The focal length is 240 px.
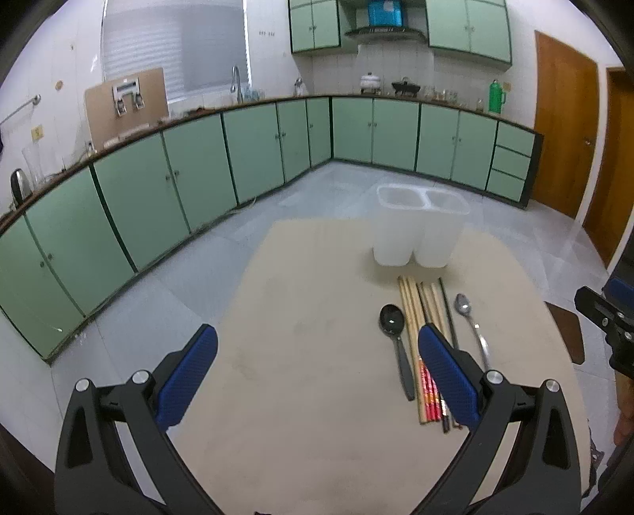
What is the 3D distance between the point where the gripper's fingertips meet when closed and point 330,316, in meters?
0.19

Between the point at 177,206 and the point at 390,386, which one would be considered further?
the point at 177,206

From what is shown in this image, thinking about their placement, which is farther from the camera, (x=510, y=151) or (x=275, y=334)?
(x=510, y=151)

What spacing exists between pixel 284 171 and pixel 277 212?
0.49 metres

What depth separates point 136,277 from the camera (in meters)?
1.16

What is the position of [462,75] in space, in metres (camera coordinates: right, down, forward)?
(1.474, -1.889, 1.643)

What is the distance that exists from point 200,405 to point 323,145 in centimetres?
246.0

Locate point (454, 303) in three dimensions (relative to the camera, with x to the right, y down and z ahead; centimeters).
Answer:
(20.1, 6.6, 31.9)

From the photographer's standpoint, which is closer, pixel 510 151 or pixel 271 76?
pixel 510 151

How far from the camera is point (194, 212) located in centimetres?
134.3

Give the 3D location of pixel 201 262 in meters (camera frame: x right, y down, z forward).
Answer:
(-0.651, 0.022, 1.235)

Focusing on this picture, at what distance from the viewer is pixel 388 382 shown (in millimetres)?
239

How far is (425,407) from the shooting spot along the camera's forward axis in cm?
20.7

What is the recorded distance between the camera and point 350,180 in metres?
2.08

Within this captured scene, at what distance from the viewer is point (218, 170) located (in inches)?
54.66

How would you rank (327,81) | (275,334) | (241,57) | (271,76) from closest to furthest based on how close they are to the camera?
(275,334), (241,57), (271,76), (327,81)

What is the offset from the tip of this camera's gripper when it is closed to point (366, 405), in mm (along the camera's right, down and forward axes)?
(50, 120, 90)

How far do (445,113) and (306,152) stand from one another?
4.342 feet

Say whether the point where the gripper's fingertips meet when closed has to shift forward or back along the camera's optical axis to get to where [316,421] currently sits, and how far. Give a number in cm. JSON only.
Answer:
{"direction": "forward", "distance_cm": 7.9}

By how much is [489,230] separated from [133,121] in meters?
2.37

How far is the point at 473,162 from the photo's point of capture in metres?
1.74

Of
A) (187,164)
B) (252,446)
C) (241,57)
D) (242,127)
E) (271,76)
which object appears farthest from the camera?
(271,76)

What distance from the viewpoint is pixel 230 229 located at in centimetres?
149.1

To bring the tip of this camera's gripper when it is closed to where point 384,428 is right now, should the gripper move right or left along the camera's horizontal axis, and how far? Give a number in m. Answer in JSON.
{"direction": "right", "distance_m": 0.066}

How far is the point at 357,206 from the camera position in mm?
1653

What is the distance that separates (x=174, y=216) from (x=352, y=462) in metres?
1.44

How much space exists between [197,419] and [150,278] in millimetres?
1256
